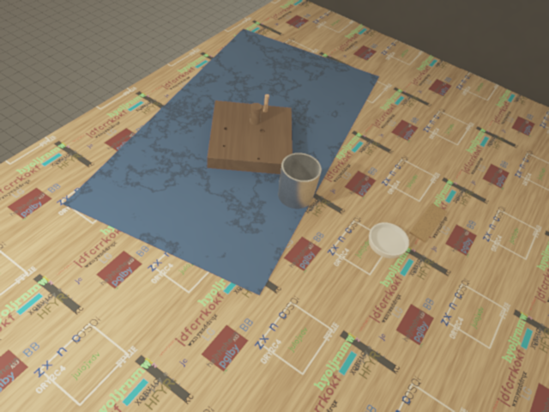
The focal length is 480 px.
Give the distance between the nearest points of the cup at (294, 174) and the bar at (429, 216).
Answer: ~16.4 cm.
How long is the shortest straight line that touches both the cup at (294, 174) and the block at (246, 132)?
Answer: ~1.6 cm.
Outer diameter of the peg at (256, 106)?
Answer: ~1.9 cm.
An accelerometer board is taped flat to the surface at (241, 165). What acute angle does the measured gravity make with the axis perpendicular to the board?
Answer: ~89 deg.
